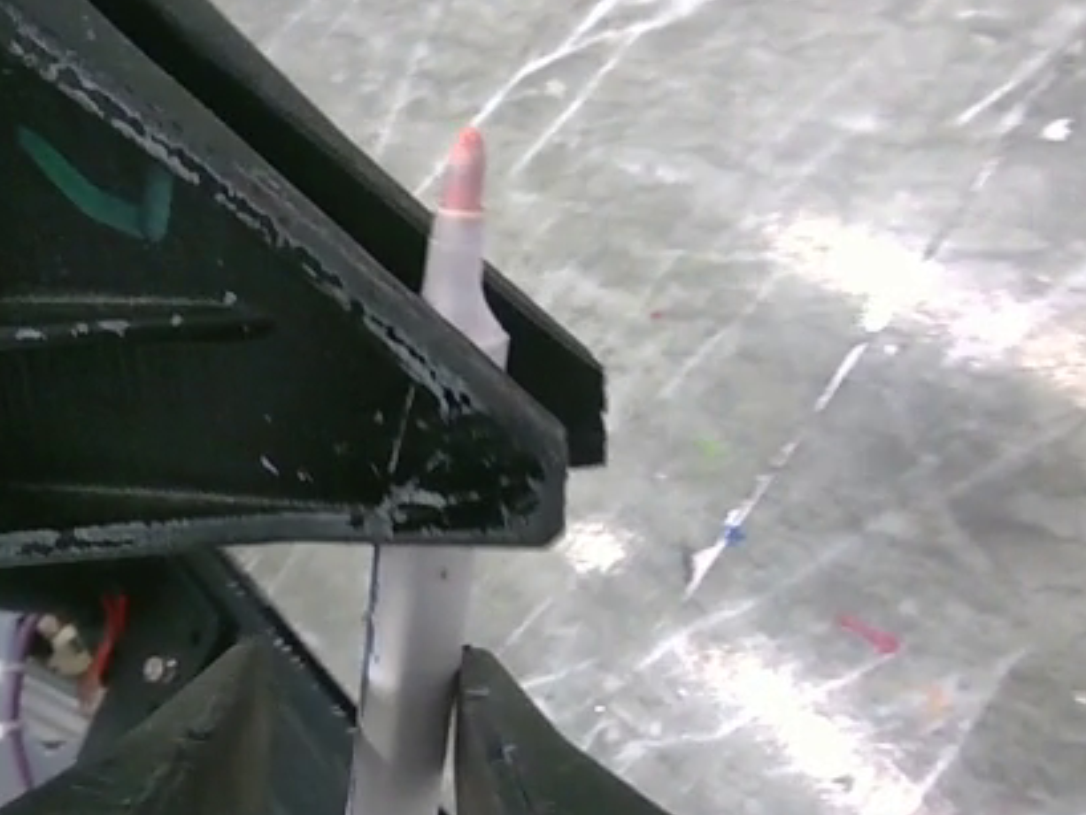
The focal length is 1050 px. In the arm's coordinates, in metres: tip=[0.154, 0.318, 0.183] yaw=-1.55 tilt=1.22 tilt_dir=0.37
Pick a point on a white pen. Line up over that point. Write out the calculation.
White pen: pixel (418, 588)
Spot straight below the gripper: (830, 711)
Offset right in the image ~ 0.022 m, after correcting for the viewing angle (in raw pixels, the point is left of the landing spot)
Offset up in the image ~ 0.009 m
Image right, in the arm's axes = (cos(yaw), sin(yaw)) = (cos(-1.55), sin(-1.55)) = (0.021, -1.000)
Image up, in the arm's axes = (-sin(yaw), cos(yaw)) = (1.000, 0.021)
Move = offset right * image right + offset up * image up = 0.022 * (0.021, -1.000) + 0.009 * (1.000, 0.021) = (0.009, -0.022) m
Goal = tip + move = (0.154, 0.318) + (0.009, -0.022) = (0.163, 0.296) m
Length of the move = sqrt(0.009**2 + (-0.022)**2) = 0.024 m
Lined up already (within 0.02 m)? 0.024 >= 0.02, so no
